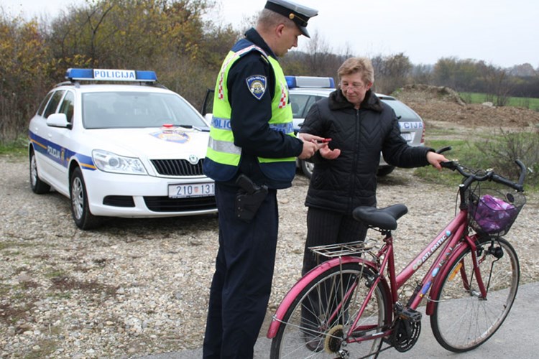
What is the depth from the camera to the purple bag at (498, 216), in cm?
303.1
